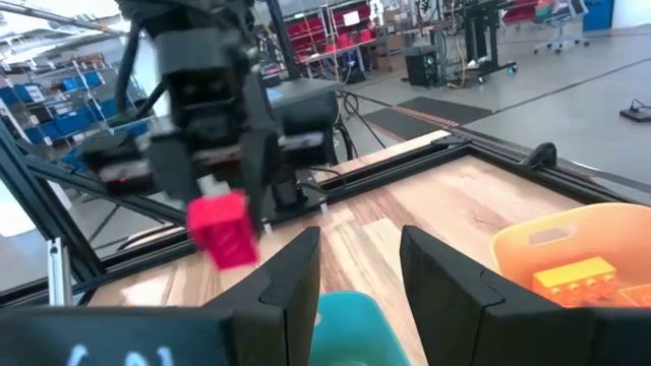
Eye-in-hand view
Input: With respect to the red block at pixel (220,228), does a rightward slide of the gripper in the camera image move it away from it or toward it?
Output: away from it
Input: To find the red block at pixel (220,228) in a copy of this photo rotated 180 degrees, should you look on the right or left?
Output: right
